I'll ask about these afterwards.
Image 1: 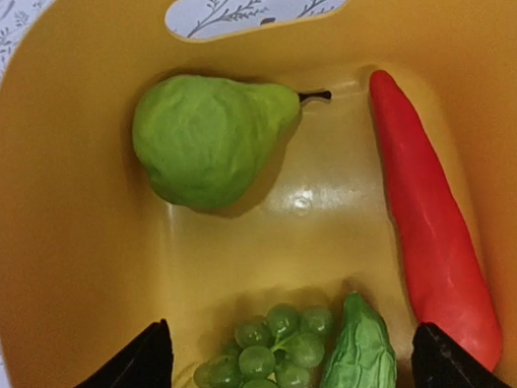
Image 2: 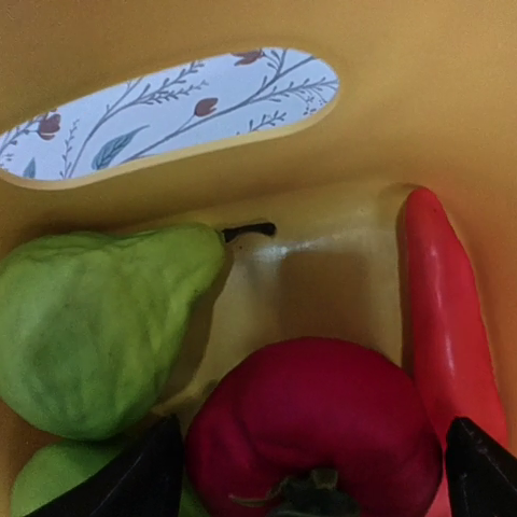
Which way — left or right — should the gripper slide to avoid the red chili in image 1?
left
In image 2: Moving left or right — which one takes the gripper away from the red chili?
left
